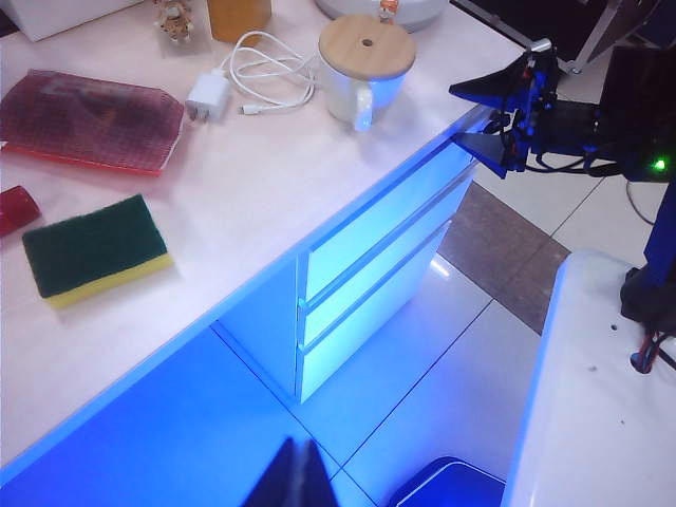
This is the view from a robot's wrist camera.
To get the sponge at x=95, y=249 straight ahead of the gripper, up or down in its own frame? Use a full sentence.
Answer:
In the end effector's frame, the vertical direction toward the sponge at x=95, y=249 is down.
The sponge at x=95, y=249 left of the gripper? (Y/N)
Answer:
Y
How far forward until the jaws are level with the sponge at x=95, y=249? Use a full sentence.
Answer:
The along-axis distance from the fingertips to the sponge at x=95, y=249 works out to 293 mm.
